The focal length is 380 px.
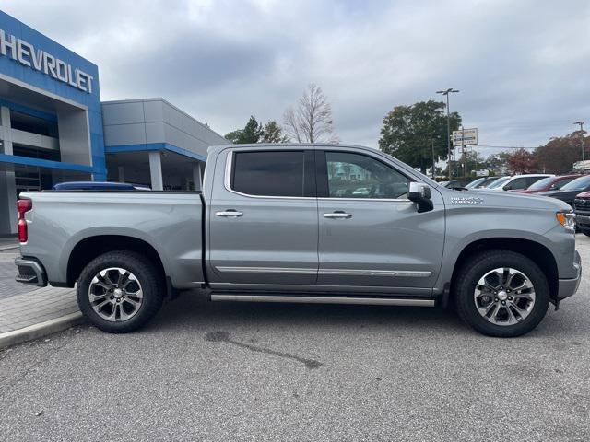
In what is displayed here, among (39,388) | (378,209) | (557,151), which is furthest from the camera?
(557,151)

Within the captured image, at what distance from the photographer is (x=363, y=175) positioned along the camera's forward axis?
395 cm

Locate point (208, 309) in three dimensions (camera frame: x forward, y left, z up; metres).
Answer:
(4.78, 1.10, -1.13)

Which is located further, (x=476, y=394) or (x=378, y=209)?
(x=378, y=209)

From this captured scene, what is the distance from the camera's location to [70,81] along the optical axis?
17.1 meters

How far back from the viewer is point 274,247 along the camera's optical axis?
12.6ft

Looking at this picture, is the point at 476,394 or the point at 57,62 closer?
the point at 476,394

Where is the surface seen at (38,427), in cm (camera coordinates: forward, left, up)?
(247, 169, -136)

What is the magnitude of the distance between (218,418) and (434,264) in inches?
94.7

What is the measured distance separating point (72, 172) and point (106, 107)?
13.5 feet

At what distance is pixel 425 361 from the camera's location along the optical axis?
129 inches

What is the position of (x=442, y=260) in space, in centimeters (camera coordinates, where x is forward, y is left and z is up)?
(370, -146, -39)

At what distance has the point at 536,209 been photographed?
3.69 metres

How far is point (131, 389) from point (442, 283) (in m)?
2.95

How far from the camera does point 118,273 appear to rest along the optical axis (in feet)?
13.1

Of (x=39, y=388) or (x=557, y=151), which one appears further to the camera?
(x=557, y=151)

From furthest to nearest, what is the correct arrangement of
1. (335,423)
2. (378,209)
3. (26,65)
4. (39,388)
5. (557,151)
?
(557,151)
(26,65)
(378,209)
(39,388)
(335,423)

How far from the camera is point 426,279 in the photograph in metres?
3.74

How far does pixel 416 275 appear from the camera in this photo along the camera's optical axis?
374 centimetres

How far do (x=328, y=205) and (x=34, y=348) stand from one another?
3.24 m

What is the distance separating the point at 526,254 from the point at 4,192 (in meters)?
19.4

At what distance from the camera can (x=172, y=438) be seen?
2332 millimetres

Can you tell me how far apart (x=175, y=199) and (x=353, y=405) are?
2.60 metres
